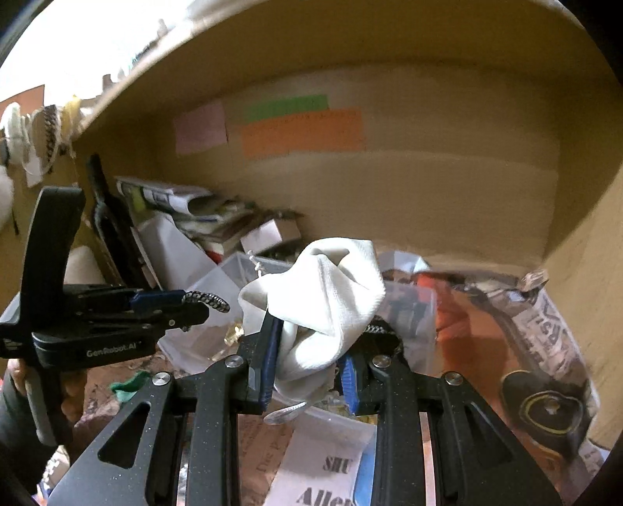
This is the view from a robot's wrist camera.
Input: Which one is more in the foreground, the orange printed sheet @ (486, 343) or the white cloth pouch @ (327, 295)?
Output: The white cloth pouch is nearer the lens.
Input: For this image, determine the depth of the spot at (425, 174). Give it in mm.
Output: Around 290 mm.
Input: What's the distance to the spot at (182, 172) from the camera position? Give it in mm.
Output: 449 mm or so.
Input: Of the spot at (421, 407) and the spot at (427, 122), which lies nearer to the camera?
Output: The spot at (421, 407) is closer to the camera.
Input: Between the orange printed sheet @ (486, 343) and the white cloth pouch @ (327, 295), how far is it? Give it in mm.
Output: Just about 262 mm.
